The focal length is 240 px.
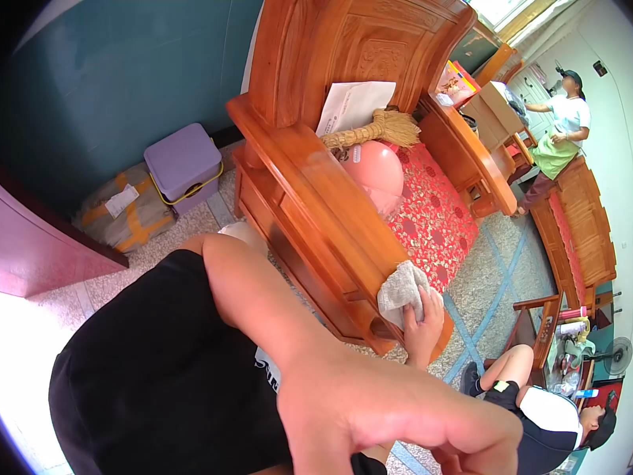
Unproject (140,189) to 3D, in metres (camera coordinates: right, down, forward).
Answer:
(-0.634, -0.175, 0.695)

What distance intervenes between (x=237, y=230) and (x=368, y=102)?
0.483 m

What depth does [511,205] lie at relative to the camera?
2.254ft

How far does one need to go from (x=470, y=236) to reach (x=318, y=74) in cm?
78.4

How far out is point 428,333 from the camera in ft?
1.193

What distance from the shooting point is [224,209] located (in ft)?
3.162

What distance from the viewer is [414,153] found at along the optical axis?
32.06 inches

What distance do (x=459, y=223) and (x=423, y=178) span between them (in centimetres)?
22.3

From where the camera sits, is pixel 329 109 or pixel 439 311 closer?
pixel 439 311

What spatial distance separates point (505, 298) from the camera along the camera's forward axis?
4.419ft

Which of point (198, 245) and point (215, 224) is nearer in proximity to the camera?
point (198, 245)

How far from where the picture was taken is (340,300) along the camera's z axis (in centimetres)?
59.3

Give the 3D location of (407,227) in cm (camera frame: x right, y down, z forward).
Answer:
(28.3, -3.3, 72.3)

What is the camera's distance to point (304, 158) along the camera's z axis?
1.483ft

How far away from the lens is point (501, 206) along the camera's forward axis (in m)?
0.715

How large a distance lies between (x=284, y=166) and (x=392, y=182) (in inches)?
11.73

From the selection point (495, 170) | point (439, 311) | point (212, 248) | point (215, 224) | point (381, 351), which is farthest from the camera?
point (215, 224)

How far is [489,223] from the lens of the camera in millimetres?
1526

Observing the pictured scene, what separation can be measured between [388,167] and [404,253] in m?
0.246

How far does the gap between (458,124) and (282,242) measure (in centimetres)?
76.8

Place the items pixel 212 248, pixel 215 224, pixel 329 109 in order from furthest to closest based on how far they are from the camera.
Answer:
pixel 215 224
pixel 329 109
pixel 212 248

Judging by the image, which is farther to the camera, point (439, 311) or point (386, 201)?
point (386, 201)

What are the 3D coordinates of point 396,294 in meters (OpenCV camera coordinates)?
(0.138, 0.099, 0.396)
